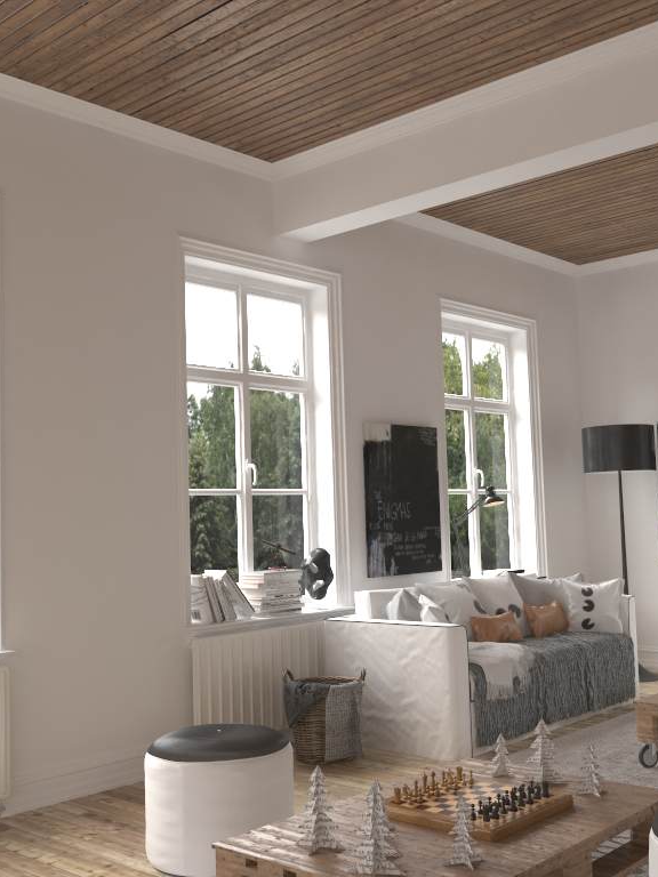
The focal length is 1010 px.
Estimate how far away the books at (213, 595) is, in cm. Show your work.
Edge pixels: (208, 576), (219, 622)
True size ≈ 23.9 cm
Size in pixels = sqrt((219 - 208)^2 + (622 - 576)^2) = 47 px
Distance from the camera = focal length * true size / size in pixels = 1010 * 23.9 / 47 = 513.6 cm
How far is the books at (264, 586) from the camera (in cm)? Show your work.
Edge pixels: (237, 584), (299, 585)
True size ≈ 32.7 cm
Size in pixels = sqrt((299 - 237)^2 + (585 - 584)^2) = 62 px
Distance from the camera = focal length * true size / size in pixels = 1010 * 32.7 / 62 = 532.7 cm
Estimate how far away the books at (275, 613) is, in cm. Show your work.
Edge pixels: (254, 614), (301, 610)
True size ≈ 25.2 cm
Size in pixels = sqrt((301 - 254)^2 + (614 - 610)^2) = 47 px
Distance from the camera = focal length * true size / size in pixels = 1010 * 25.2 / 47 = 541.5 cm
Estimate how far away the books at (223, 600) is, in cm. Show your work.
Edge pixels: (217, 579), (231, 621)
True size ≈ 22.2 cm
Size in pixels = sqrt((231 - 217)^2 + (621 - 579)^2) = 44 px
Distance from the camera = focal length * true size / size in pixels = 1010 * 22.2 / 44 = 509.6 cm
